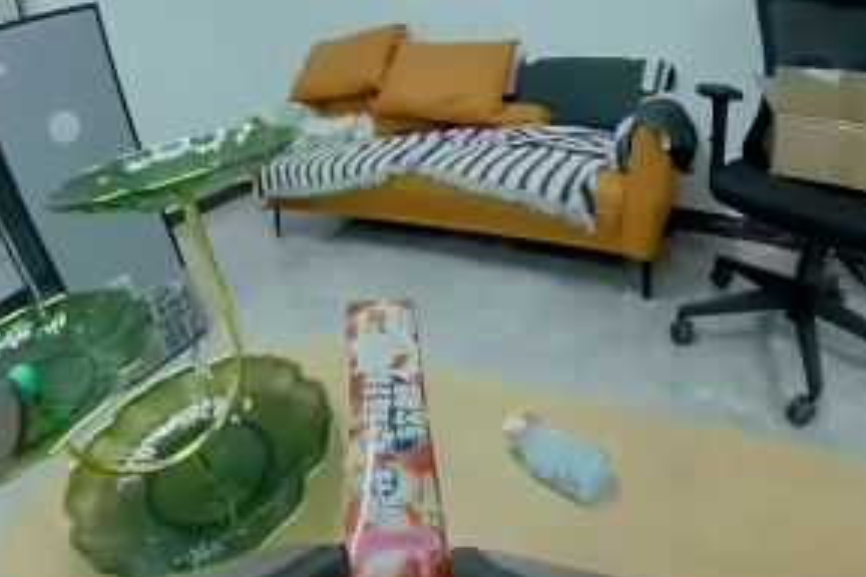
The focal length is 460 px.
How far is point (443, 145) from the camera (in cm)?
156.1
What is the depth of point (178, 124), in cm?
251.3
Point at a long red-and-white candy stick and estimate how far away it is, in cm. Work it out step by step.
Position in the image: (395, 434)
Opposite edges: (347, 461), (434, 461)
Span in the image = 434 - 347 = 87 px
Physical span ~ 2.4 cm
Distance from the camera = focal length * physical span / span in the image = 460 * 2.4 / 87 = 12.7 cm
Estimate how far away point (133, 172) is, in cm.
30.5
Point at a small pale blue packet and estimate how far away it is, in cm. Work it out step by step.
Position in the image: (563, 458)
Opposite edges: (505, 431), (605, 485)
Span in the image = sqrt((605 - 505)**2 + (485 - 431)**2) = 114 px
Physical span ~ 8.6 cm
Distance from the camera = focal length * physical span / span in the image = 460 * 8.6 / 114 = 34.7 cm
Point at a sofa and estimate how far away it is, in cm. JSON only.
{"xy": [482, 208], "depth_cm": 140.6}
